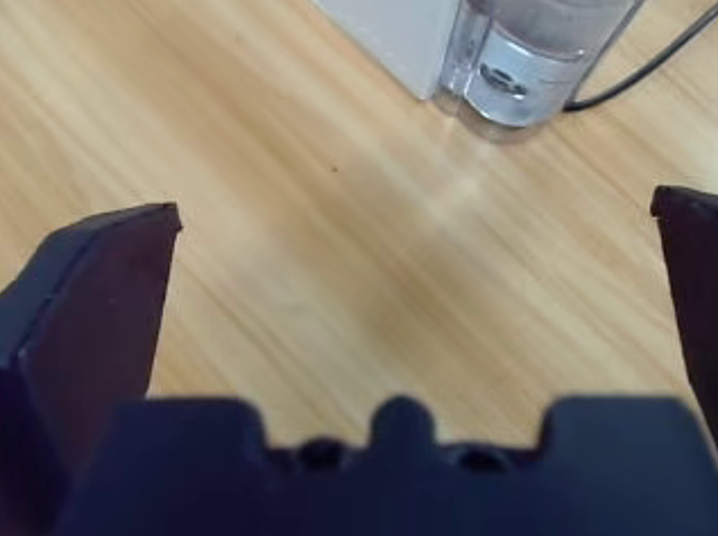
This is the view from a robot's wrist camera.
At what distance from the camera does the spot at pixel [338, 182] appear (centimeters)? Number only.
41.3

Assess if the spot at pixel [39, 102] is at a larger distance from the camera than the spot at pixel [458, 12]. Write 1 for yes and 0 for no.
1

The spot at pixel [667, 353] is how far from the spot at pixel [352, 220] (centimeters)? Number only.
20.3

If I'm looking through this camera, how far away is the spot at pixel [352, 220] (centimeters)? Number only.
40.6

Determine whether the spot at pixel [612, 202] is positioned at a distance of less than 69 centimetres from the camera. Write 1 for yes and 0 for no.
1

